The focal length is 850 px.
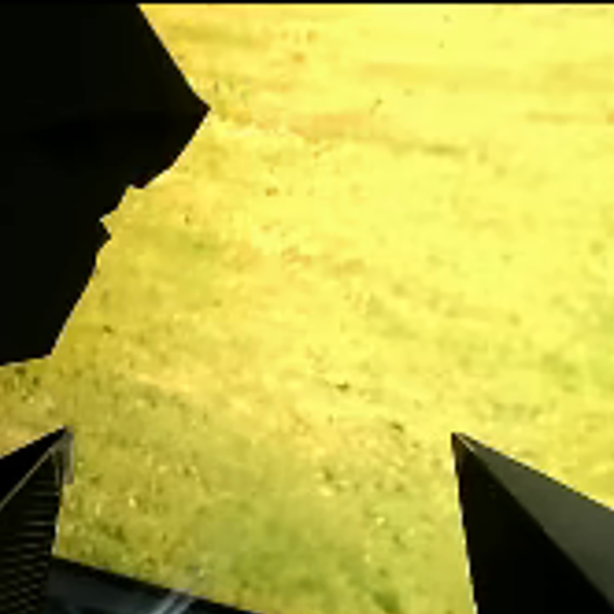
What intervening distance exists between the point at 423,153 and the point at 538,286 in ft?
0.202

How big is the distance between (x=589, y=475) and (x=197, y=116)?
7.59 inches

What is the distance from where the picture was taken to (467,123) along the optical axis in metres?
0.304

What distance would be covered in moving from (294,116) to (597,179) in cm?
10.8

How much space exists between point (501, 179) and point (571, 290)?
4.5 centimetres

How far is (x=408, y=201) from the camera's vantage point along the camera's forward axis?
0.308m

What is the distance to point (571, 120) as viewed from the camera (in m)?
0.296

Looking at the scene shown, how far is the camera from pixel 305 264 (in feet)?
1.038

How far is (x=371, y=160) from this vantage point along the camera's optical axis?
0.312 meters

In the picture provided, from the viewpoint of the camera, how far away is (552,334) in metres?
0.296

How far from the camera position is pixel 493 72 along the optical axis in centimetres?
30.2

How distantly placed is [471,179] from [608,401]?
0.089m

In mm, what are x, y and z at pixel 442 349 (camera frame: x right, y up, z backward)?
(48, -15, -305)

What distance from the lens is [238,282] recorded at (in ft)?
1.056

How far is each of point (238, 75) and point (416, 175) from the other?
0.078 metres

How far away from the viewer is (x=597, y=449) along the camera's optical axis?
292mm

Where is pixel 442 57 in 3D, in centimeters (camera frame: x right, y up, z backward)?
(4.7, 8.7, -30.7)

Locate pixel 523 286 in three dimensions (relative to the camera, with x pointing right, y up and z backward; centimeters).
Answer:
(7.4, 0.7, -29.9)
